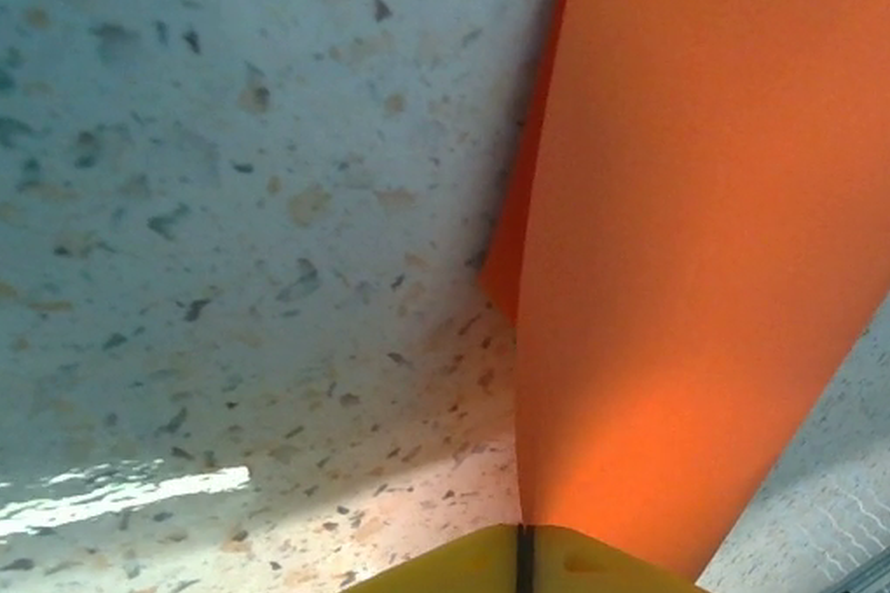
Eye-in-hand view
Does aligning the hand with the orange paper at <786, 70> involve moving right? Yep
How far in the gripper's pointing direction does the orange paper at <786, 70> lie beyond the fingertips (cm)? Roughly 2.8 centimeters
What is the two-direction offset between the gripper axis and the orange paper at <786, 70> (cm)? Right by 3.4 centimeters / up by 6.1 centimeters
